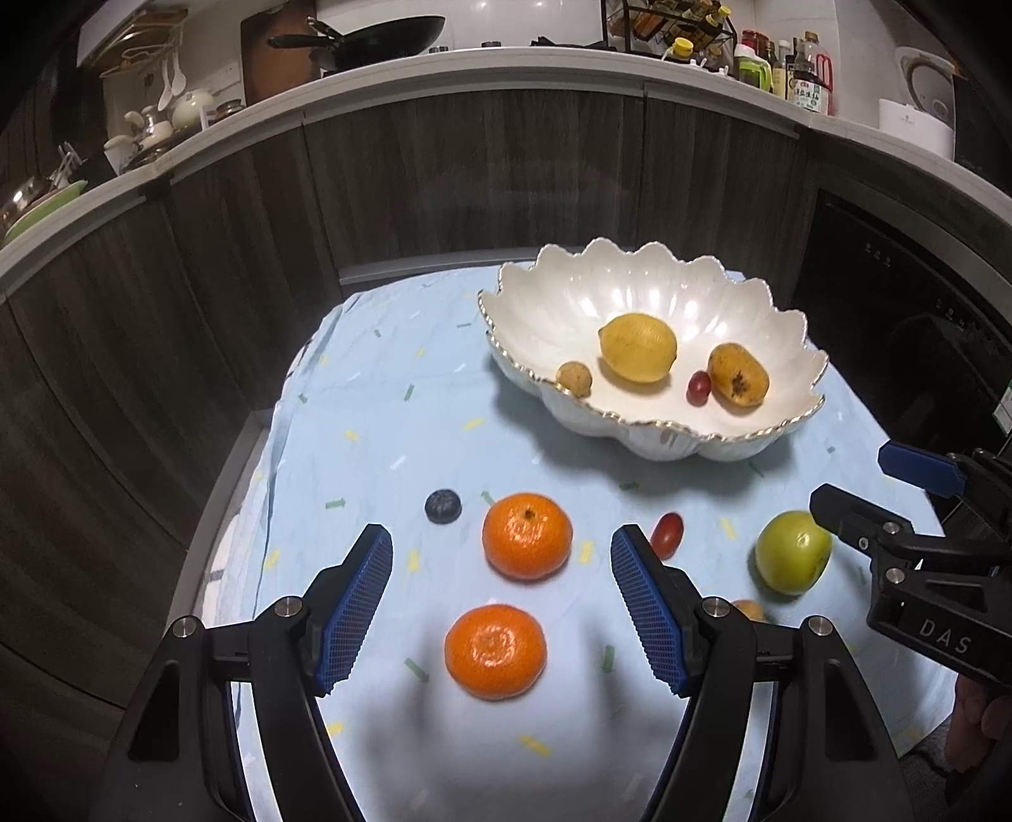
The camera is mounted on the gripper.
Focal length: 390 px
estimated depth of the blueberry at (444, 503): 22.0 cm
the mandarin at (525, 532) span across: 4.4 cm
more distant: the yellow fruit at (637, 343) or the red grape at (669, 532): The yellow fruit
spatial distance the mandarin at (525, 532) to the blueberry at (444, 503): 5.9 cm
